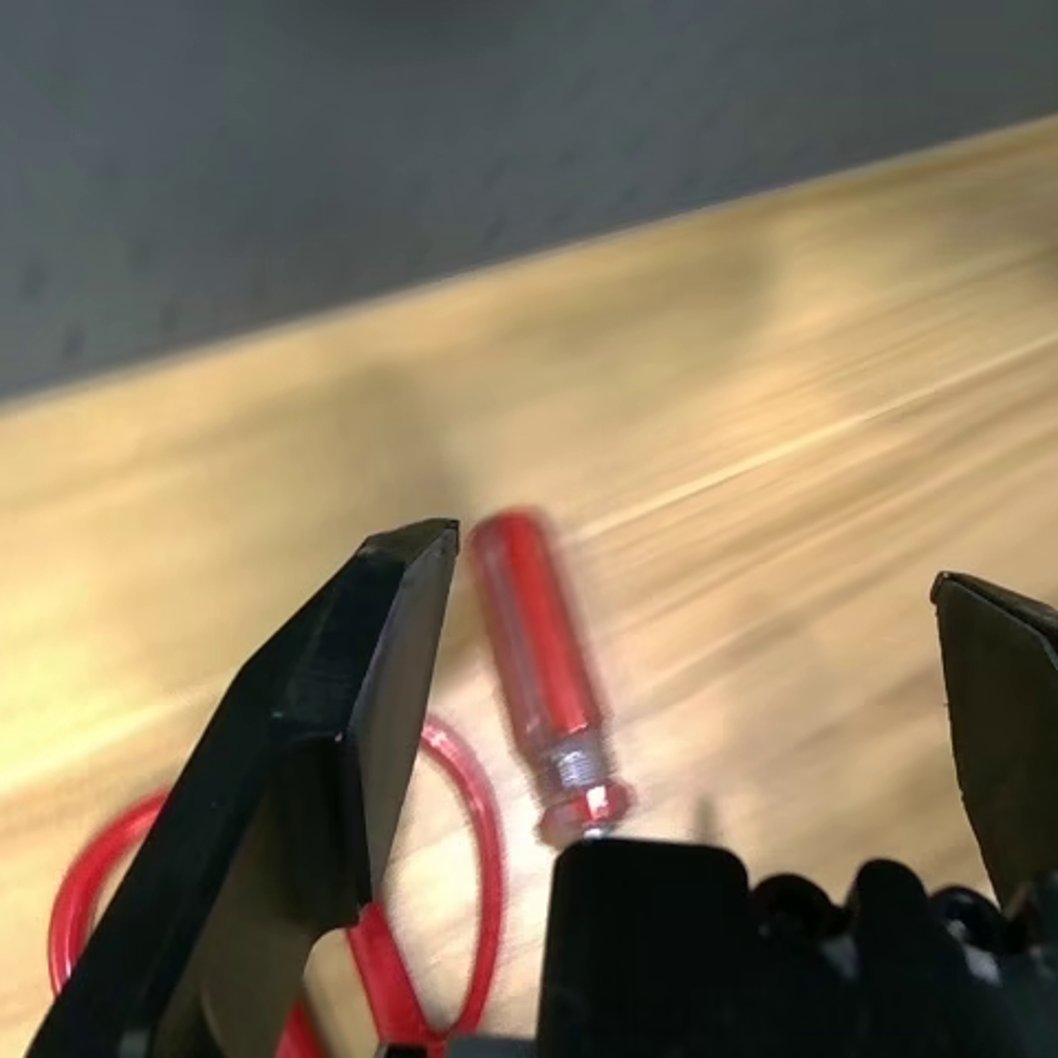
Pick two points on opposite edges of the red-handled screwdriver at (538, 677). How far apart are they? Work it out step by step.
Real size ~ 2.3 cm
Endpoints: (501, 689), (586, 663)
Size in the image = sqrt((586 - 501)**2 + (689 - 663)**2) = 89 px
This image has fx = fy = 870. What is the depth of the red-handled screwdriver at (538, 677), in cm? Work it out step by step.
Depth = focal length * real size / size in the image = 870 * 2.3 / 89 = 22.5 cm
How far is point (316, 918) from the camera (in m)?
0.088
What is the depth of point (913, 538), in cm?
26.0
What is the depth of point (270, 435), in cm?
25.0
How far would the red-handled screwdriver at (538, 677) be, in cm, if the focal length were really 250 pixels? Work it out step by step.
Depth = focal length * real size / size in the image = 250 * 2.3 / 89 = 6.5 cm
